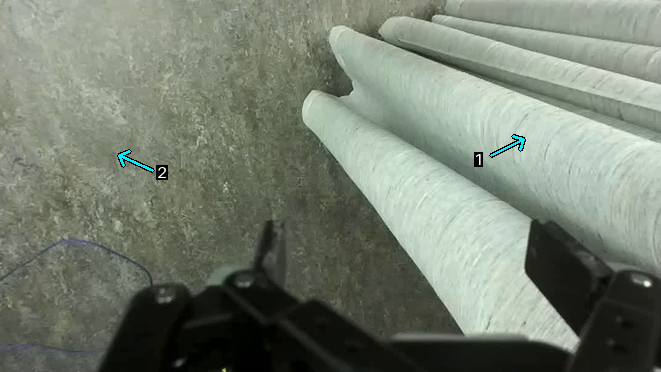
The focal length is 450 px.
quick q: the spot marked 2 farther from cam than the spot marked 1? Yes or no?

yes

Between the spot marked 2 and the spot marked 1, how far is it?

roughly 122.9 centimetres

